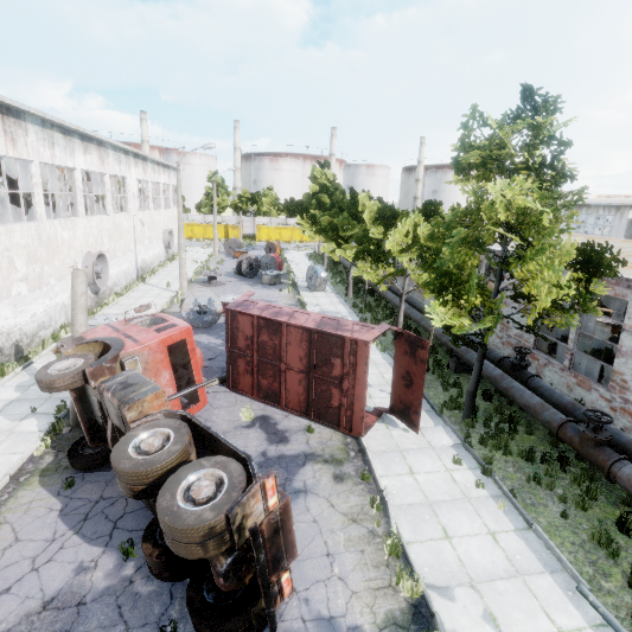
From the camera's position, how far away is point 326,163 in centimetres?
4490

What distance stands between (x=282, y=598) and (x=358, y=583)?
1445 millimetres

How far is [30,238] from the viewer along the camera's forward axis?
16650 mm

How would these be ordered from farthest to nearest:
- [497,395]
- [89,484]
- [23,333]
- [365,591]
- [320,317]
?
[23,333]
[497,395]
[320,317]
[89,484]
[365,591]

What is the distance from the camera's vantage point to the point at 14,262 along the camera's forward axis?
51.5 feet

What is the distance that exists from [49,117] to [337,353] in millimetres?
16968

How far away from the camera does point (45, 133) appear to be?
17494 mm

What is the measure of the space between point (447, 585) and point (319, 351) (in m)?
6.32

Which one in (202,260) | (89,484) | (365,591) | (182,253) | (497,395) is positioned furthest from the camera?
(202,260)

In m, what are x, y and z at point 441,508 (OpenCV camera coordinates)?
(2.98, 4.49, 9.09)

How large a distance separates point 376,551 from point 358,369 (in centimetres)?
445

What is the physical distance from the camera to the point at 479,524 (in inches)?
340

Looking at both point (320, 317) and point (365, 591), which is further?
point (320, 317)

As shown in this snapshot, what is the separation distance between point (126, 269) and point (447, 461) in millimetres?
26051

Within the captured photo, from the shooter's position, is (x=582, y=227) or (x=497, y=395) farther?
(x=582, y=227)

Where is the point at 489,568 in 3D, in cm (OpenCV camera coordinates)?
(343, 495, 764)

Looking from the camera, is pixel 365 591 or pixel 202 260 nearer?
pixel 365 591

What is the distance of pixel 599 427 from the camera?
9.37 meters

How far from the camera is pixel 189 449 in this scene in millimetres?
6788

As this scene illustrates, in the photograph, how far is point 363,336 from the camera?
432 inches

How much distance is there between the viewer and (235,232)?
62127 mm

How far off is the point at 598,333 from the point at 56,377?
2594 cm

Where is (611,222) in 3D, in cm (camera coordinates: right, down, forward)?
(4204, -1338, 5157)
